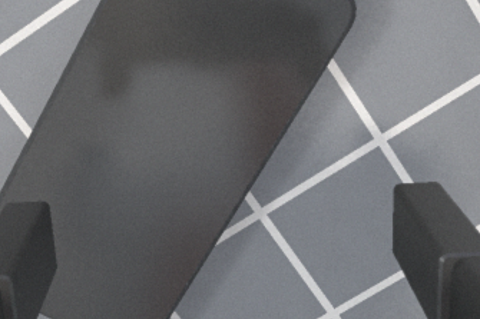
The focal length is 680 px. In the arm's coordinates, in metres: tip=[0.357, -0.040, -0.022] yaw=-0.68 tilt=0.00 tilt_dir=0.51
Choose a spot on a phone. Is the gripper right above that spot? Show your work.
Phone: pixel (171, 113)
Going straight down, the gripper lands at: (217, 127)
Error right in the picture ≈ -0.014 m
Error up in the picture ≈ 0.005 m
Picture right, in the arm's axes = (cos(yaw), sin(yaw)) = (cos(-0.68), sin(-0.68)) = (0.778, -0.629)
Picture up, in the arm's axes = (-sin(yaw), cos(yaw)) = (0.629, 0.778)
Move = error right × picture right + error up × picture up = -0.014 × (0.778, -0.629) + 0.005 × (0.629, 0.778) = (-0.008, 0.013) m
New position = tip + move = (0.357, -0.040) + (-0.008, 0.013) = (0.349, -0.027) m
Distance to move = √((-0.008)² + 0.013²) = 0.015 m
Lined up (within 0.02 m)? 0.015 < 0.02, so yes
